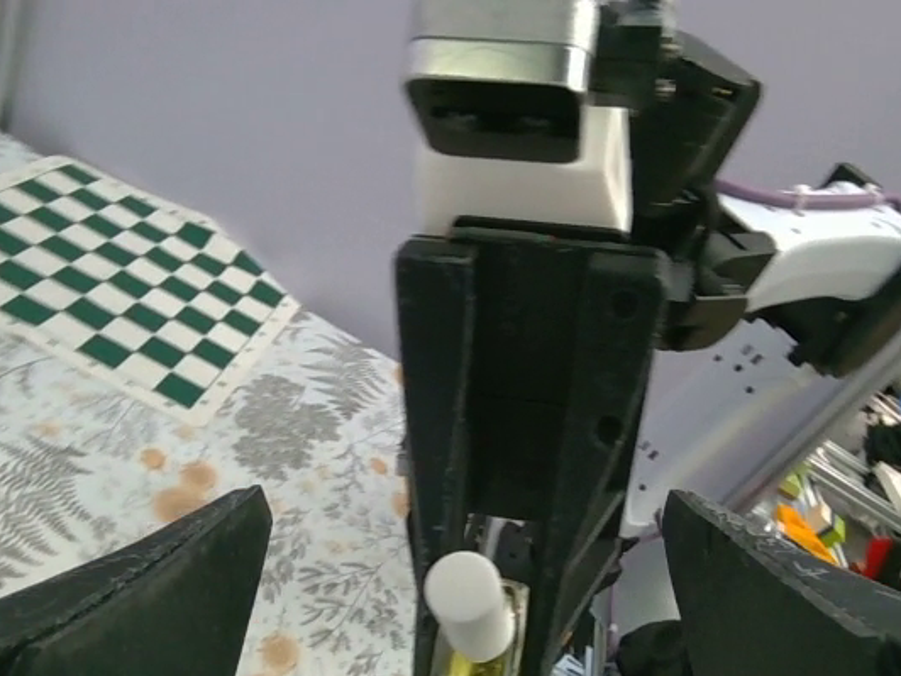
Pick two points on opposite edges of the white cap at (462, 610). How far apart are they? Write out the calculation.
Real size ≈ 1.5 cm
Edge pixels: (439, 622), (503, 590)
Apparent size = √((503 - 439)² + (622 - 590)²) = 72 px
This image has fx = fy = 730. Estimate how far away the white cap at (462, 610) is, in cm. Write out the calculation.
Depth = focal length × real size / apparent size = 730 × 1.5 / 72 = 15.2 cm
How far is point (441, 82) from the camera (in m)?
0.161
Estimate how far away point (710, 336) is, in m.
0.327
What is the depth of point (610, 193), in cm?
19.6
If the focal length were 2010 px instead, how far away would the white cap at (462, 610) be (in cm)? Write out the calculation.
Depth = focal length × real size / apparent size = 2010 × 1.5 / 72 = 41.9 cm
